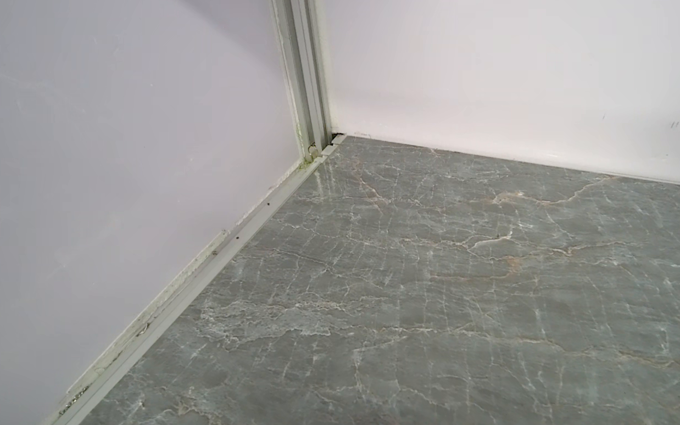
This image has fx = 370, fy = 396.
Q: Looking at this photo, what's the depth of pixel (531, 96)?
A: 38.5 centimeters
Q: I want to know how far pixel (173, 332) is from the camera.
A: 27.0 centimeters
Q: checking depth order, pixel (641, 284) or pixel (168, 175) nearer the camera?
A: pixel (641, 284)
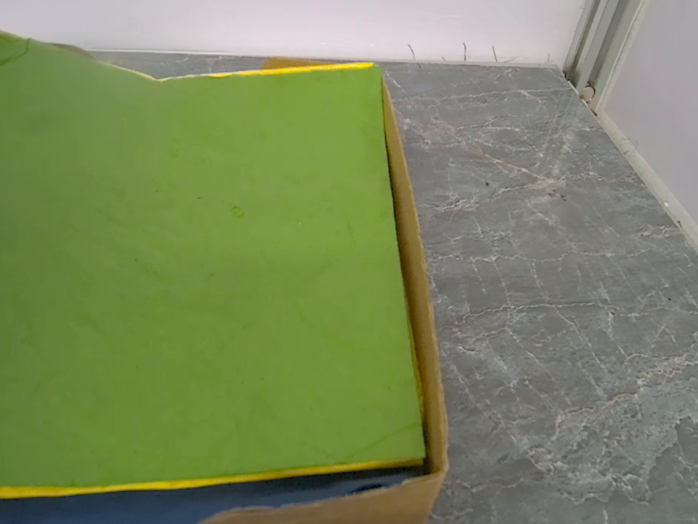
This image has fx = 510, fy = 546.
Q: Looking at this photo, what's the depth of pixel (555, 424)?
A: 19.8 centimeters
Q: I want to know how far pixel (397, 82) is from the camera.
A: 38.2 centimeters
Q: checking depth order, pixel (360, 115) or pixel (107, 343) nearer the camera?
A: pixel (107, 343)
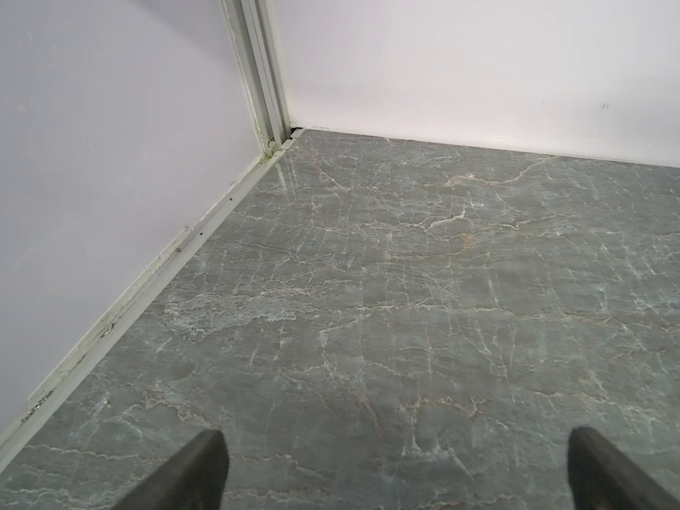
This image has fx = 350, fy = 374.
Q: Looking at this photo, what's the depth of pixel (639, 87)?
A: 32.1 centimeters
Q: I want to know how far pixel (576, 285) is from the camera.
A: 23.5 centimeters
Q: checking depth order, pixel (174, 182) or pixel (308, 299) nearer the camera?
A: pixel (308, 299)
